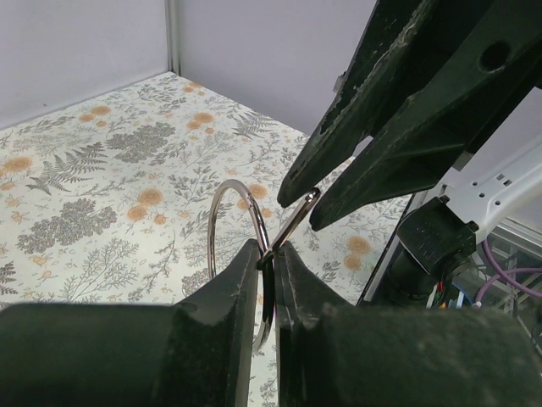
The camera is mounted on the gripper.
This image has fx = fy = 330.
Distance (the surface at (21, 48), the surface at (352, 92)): 74 cm
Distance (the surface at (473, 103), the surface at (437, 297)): 44 cm
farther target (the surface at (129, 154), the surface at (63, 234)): the surface at (129, 154)
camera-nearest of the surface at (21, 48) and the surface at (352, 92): the surface at (352, 92)
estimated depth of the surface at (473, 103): 13 cm
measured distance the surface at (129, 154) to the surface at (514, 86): 62 cm
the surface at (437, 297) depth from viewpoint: 50 cm
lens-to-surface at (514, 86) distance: 12 cm
